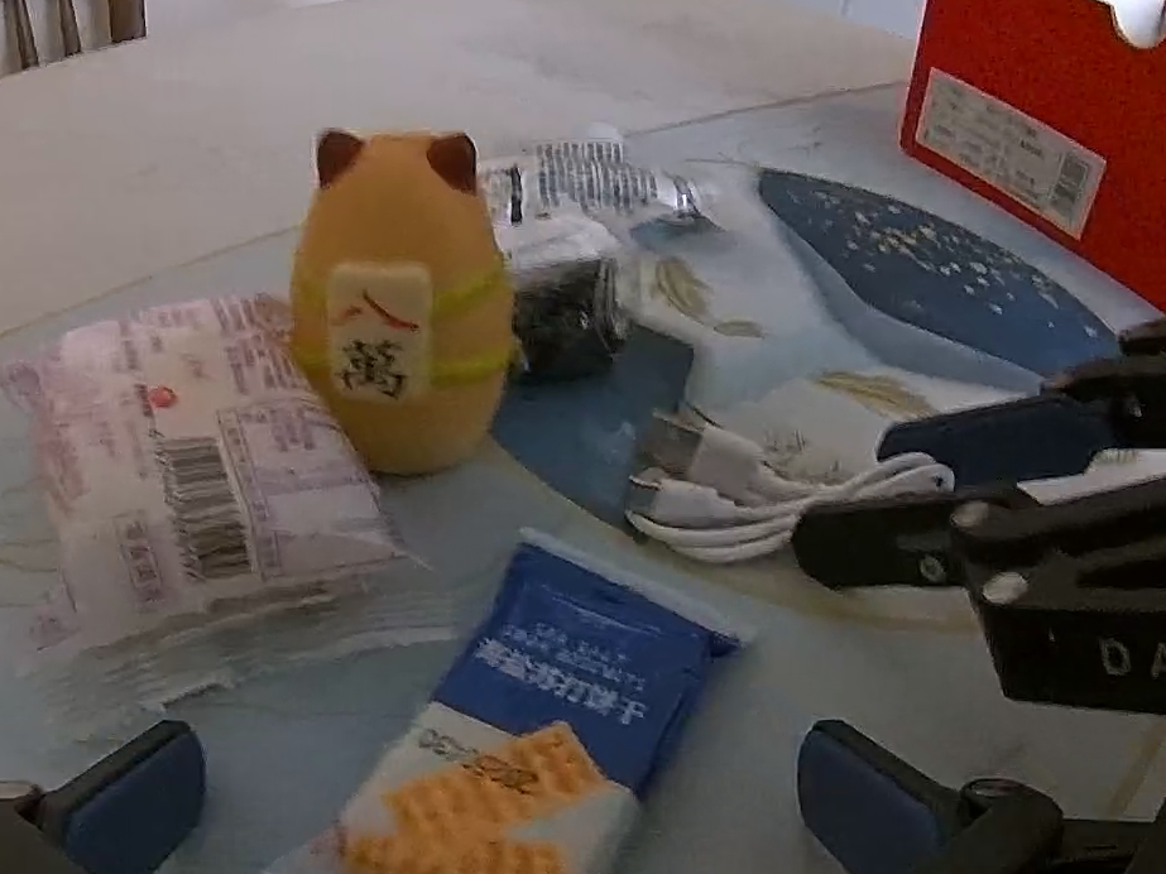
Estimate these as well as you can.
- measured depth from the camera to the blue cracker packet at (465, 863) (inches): 5.1
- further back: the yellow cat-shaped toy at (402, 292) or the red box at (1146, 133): red box
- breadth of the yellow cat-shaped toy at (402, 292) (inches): 1.8
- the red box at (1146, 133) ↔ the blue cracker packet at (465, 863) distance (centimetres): 35.8
